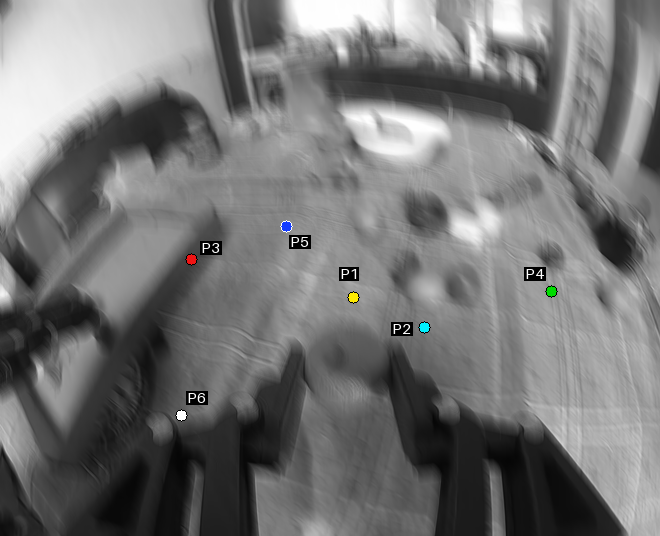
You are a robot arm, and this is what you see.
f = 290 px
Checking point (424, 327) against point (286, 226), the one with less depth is point (424, 327).
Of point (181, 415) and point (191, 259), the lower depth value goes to point (181, 415).
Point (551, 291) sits 20.9 cm from the camera.
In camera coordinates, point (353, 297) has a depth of 23.3 cm.
